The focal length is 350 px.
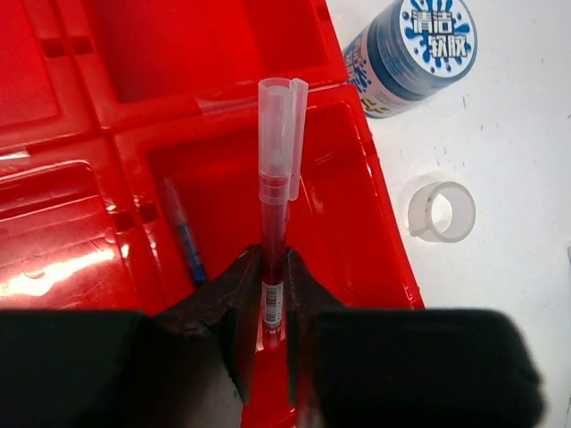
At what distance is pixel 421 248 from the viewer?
0.929ft

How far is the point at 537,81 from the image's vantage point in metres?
0.345

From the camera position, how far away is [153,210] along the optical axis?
14.1 cm

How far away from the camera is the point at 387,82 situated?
22.6 cm

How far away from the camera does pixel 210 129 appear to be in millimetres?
152

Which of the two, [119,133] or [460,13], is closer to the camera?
[119,133]

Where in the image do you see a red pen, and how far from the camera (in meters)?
[275, 178], 0.116 meters

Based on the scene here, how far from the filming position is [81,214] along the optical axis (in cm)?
19.6

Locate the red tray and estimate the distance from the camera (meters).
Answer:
(393, 259), 0.183 meters

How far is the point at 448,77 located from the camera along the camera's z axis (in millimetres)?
212

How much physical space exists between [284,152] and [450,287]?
240 millimetres

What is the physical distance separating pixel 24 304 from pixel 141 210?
0.346ft

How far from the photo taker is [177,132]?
14.6cm

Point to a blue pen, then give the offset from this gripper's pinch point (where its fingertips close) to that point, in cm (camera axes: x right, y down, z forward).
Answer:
(185,235), offset (-5.4, -0.5, 6.0)

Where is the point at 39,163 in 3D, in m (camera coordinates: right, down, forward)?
(-0.091, -0.020, 0.128)

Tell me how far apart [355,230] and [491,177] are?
189 mm

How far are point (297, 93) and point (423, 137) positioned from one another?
0.222m

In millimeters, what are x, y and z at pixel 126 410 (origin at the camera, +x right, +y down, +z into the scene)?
(-17, 20, 36)

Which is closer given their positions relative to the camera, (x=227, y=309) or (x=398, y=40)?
(x=227, y=309)

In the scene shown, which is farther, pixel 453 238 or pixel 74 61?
pixel 453 238
